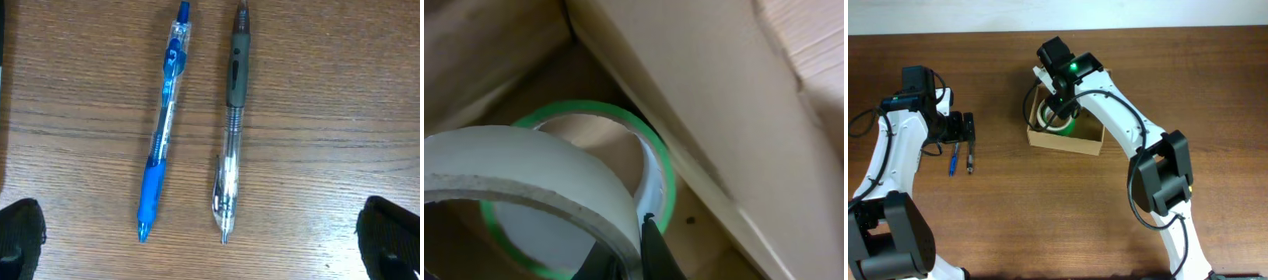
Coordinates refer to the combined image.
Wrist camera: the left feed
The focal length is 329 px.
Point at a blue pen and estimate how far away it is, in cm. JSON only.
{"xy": [162, 123], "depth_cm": 18.2}
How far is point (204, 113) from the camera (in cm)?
19.1
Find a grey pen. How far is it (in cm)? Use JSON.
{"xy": [231, 123], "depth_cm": 18.5}
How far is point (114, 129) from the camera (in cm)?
19.1
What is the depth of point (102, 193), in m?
0.200
